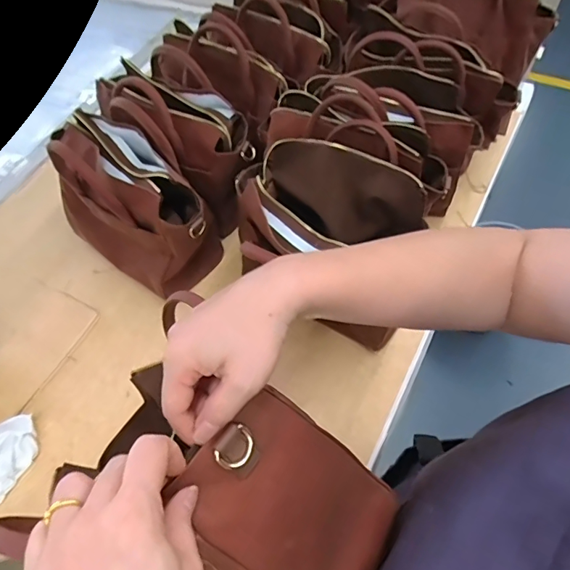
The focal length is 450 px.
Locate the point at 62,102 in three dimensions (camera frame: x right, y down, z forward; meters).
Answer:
(-0.503, -0.413, 1.026)

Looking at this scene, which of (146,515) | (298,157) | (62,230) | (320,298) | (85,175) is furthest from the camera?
(62,230)

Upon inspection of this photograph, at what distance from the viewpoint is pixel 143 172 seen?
2.035ft

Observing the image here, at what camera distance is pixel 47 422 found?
24.13 inches

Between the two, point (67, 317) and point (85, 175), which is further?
point (67, 317)

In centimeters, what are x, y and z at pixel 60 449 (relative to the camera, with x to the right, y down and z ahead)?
(-29.2, 21.4, 58.9)

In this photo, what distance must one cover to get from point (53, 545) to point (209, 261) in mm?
519

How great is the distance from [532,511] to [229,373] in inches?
6.54

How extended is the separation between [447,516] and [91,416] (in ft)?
1.730

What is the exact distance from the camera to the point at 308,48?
2.366ft

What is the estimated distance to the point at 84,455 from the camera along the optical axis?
1.918 ft

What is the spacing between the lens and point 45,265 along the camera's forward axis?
74.7 cm

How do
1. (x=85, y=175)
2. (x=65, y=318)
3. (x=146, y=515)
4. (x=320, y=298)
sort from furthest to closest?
(x=65, y=318) → (x=85, y=175) → (x=320, y=298) → (x=146, y=515)

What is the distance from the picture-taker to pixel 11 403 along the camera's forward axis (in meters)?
0.628

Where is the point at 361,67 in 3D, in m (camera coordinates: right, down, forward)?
(0.113, -0.322, 0.670)

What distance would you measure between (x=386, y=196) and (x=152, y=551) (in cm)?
46.6

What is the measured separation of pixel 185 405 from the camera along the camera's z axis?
0.291 m

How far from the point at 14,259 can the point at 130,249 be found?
241 mm

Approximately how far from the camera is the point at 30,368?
0.659 meters

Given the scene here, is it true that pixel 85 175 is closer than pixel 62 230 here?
Yes

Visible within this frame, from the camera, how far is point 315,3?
0.734 metres

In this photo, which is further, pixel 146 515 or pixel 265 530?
pixel 265 530

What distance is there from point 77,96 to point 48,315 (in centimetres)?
56.9
